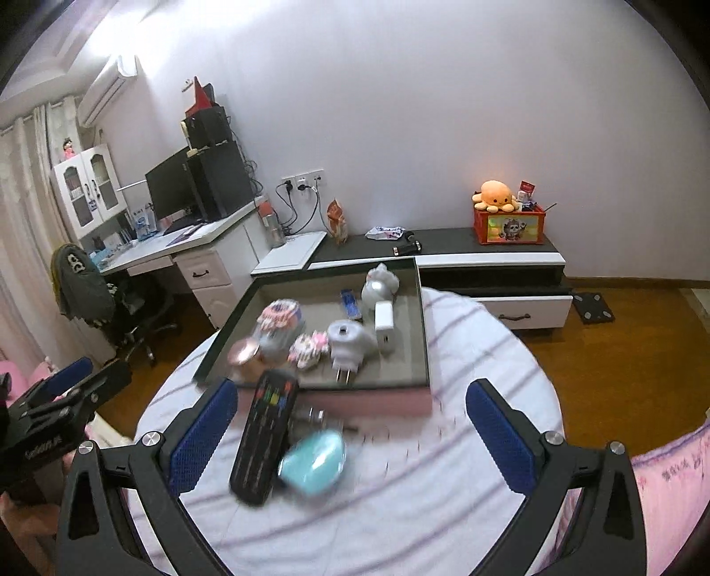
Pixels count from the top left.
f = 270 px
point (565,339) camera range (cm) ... 102
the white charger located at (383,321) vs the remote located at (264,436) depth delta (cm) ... 10
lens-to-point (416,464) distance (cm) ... 22
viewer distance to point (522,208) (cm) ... 101
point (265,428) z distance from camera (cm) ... 23
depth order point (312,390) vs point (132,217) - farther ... point (132,217)
